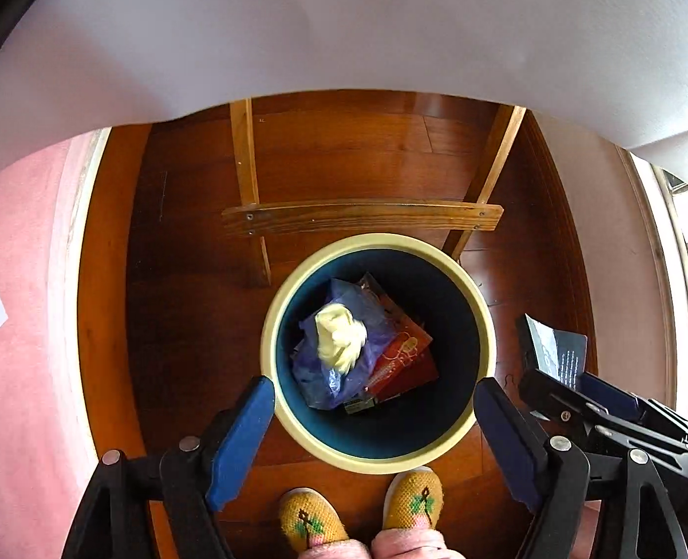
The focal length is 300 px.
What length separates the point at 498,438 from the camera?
75mm

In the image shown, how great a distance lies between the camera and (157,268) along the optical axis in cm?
48.8

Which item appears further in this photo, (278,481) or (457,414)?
(278,481)

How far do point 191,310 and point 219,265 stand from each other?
0.094 m

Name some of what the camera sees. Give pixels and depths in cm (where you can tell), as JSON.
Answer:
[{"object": "round bin", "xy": [479, 312], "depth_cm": 29.6}, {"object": "crumpled yellowish wad", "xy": [339, 334]}]

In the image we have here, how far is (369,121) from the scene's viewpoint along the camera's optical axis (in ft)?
1.986

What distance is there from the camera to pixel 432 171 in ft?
1.989

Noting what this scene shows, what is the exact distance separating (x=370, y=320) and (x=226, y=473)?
293 millimetres

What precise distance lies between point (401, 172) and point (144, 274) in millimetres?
542

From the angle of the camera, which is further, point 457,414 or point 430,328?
point 430,328

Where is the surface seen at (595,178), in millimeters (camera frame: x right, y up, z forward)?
(538, 237, 465)

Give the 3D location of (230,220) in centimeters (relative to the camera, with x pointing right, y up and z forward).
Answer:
(-13.9, 7.4, 35.1)

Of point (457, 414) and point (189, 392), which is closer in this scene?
point (457, 414)

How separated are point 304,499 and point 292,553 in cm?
16.8

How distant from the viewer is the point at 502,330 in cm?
55.7

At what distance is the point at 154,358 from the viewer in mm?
460

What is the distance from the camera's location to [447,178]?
0.611 metres

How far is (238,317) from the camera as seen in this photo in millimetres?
504
